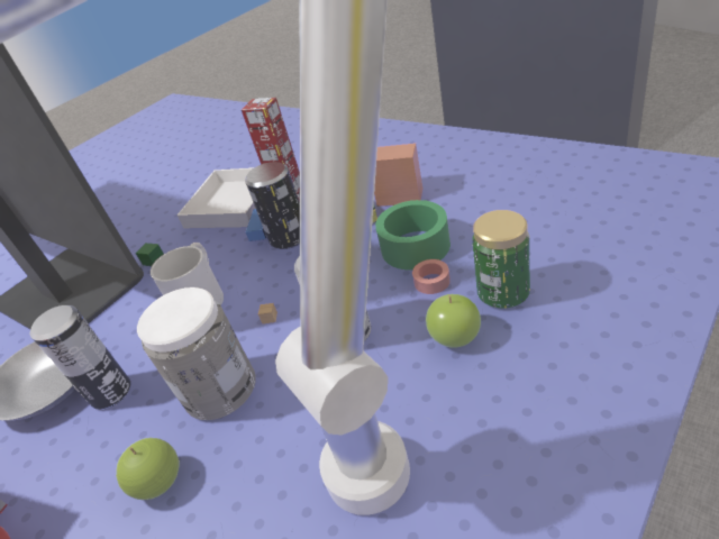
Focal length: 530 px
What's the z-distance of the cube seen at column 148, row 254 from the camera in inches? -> 33.8
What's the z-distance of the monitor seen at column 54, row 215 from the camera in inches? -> 26.2
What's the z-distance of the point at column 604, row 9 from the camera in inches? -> 72.2
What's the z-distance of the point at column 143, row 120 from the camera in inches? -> 56.2
